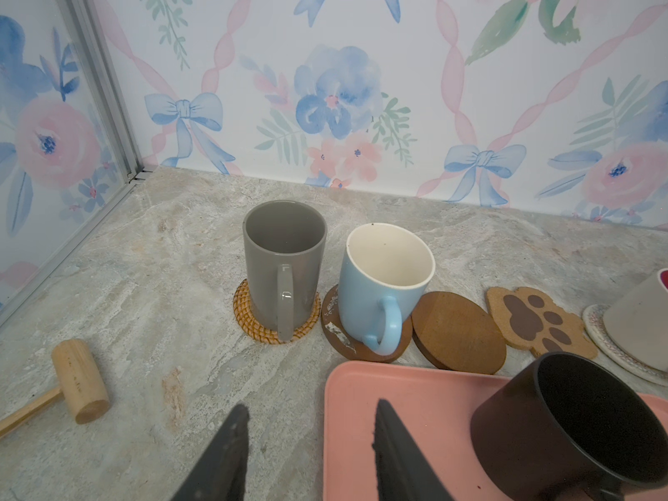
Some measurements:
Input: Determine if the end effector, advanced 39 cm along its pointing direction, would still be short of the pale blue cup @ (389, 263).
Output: No
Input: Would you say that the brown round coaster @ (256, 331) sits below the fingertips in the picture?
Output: No
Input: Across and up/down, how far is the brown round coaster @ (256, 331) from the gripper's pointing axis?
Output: 5.4 cm left / 12.5 cm down
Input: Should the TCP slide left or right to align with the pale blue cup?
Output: Right
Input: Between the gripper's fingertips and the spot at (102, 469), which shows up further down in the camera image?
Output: The spot at (102, 469)
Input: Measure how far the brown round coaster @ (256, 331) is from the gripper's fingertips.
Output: 23.3 cm
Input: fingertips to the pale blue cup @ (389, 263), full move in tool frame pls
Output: 9.4 cm right / 5.6 cm down / 20.9 cm forward
